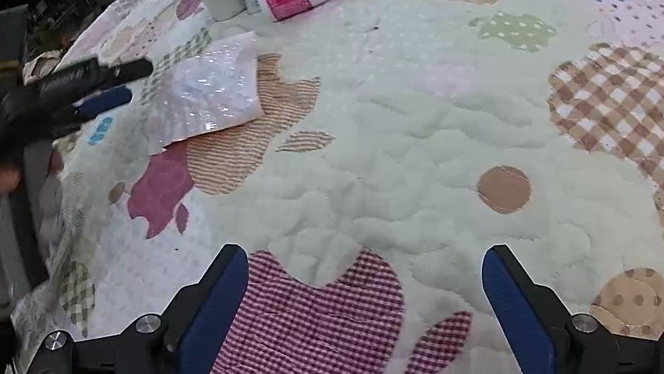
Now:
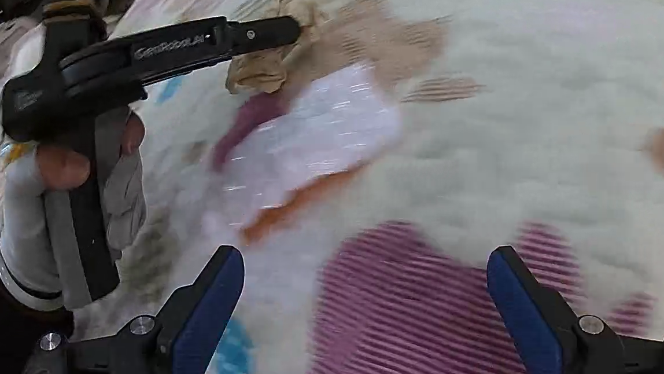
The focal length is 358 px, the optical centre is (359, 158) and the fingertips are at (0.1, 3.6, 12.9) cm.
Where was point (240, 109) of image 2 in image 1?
[154, 156]
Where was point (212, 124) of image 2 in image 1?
[131, 167]
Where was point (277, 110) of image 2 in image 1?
[181, 157]
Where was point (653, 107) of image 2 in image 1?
[490, 149]
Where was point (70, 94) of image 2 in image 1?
[8, 120]
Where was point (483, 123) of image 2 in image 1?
[332, 170]
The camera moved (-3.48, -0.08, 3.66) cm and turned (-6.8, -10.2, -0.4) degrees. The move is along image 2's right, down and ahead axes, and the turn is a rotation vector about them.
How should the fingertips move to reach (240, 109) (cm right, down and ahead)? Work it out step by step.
Same point in image 1: (154, 156)
Lens distortion: too large to triangulate
Depth ≈ 24.8 cm
Right of the camera ≈ -8.6 cm
Down from the camera ≈ -3.5 cm
Offset = (right, down, depth) − fingertips = (-8.6, -3.5, 24.8) − (0.1, 3.6, 12.9) = (-8.7, -7.1, 11.9) cm
Would closing now pinch that exact spot? no
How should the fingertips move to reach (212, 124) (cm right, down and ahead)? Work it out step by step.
Same point in image 1: (131, 167)
Lens distortion: too large to triangulate
Depth ≈ 25.6 cm
Right of the camera ≈ -11.2 cm
Down from the camera ≈ -2.6 cm
Offset = (right, down, depth) − fingertips = (-11.2, -2.6, 25.6) − (0.1, 3.6, 12.9) = (-11.3, -6.2, 12.7) cm
Would closing now pinch that exact spot? no
